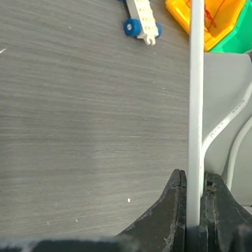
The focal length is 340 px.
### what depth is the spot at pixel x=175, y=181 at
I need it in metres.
0.127 metres

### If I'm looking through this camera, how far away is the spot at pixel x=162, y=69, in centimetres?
59.6 centimetres

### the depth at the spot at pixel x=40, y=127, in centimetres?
43.8 centimetres

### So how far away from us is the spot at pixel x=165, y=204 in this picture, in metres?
0.102 metres

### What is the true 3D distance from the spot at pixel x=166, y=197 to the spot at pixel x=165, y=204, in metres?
0.007 metres

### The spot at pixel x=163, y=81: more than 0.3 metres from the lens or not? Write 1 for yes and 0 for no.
1

